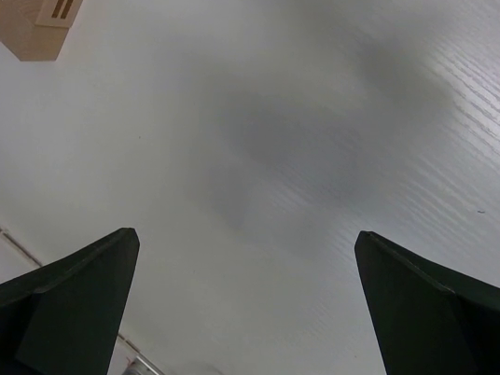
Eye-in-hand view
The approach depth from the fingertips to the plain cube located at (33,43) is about 156 mm.
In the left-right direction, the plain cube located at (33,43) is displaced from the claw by 143 mm to the left.
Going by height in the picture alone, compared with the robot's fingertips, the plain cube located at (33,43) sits higher.
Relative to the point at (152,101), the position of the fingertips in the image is lower.
